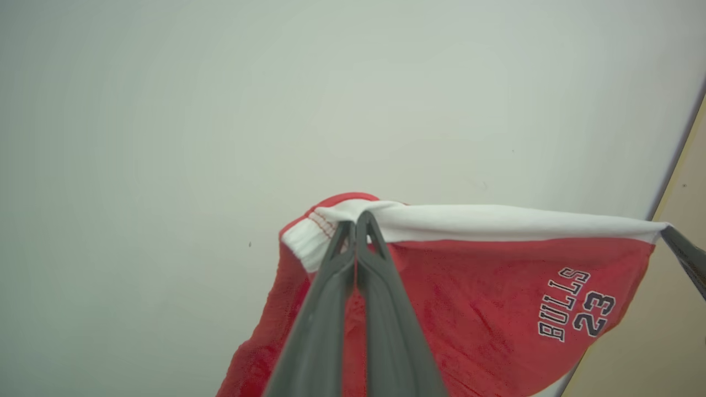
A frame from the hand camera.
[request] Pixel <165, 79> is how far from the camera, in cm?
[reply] It's 32.9 centimetres away.
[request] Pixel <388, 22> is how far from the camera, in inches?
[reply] 16.8 inches.
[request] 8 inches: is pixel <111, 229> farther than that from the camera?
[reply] yep
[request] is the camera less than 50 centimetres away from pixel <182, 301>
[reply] yep
